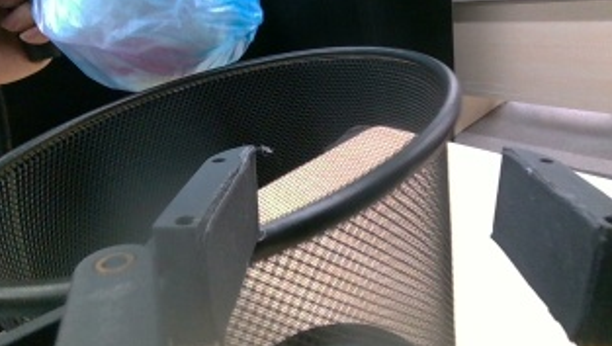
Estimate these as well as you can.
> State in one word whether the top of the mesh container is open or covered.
Open
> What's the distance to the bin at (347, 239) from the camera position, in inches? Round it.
5 inches
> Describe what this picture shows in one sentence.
A black gripper's jaws are beside the rim of a black wire mesh basket, while a hand at the top left holds a bluish translucent plastic bag.
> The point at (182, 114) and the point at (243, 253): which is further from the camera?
the point at (182, 114)
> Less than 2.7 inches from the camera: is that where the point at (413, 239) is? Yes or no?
no
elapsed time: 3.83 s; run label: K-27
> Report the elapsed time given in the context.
The elapsed time is 3.83 s.
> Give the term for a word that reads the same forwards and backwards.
A palindrome
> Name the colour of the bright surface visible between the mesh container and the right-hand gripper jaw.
White
